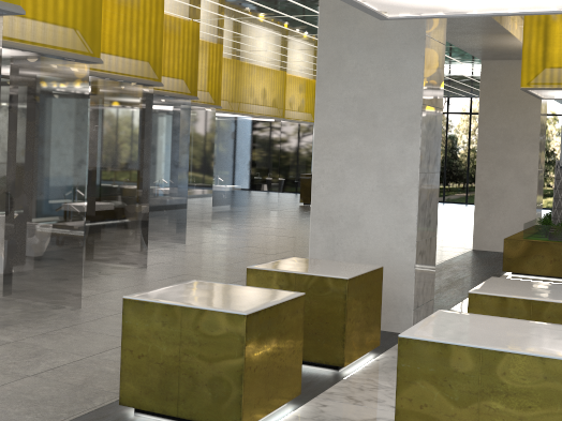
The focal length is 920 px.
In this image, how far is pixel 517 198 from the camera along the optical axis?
26.9 metres

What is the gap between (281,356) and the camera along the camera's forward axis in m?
9.14

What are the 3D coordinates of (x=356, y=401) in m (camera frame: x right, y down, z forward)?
(0.75, 2.01, 10.03)

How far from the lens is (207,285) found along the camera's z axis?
9.74 metres

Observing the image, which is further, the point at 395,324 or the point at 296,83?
the point at 296,83

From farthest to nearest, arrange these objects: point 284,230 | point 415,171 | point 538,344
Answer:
point 284,230
point 415,171
point 538,344

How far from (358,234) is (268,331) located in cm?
559

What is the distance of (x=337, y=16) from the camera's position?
1412 cm

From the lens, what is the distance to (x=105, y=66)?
1698 centimetres

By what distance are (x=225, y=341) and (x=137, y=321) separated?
919 millimetres

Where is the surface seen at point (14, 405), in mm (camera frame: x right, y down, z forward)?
(-2618, 1926, 8785)

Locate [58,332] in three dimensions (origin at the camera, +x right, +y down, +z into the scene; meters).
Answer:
(-3.04, 1.68, 12.26)

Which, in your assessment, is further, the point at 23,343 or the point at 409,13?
the point at 23,343

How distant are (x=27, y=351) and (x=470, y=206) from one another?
42.2m

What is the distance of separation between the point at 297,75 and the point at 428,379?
33695 mm

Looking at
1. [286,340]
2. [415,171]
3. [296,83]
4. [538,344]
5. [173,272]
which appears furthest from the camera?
[296,83]

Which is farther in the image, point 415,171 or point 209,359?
point 415,171

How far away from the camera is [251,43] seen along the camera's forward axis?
2859cm

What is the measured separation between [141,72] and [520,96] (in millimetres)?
12598

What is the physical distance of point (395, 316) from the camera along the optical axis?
14034 mm

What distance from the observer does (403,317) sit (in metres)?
14.0

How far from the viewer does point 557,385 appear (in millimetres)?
7359

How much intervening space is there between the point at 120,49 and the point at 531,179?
13707mm
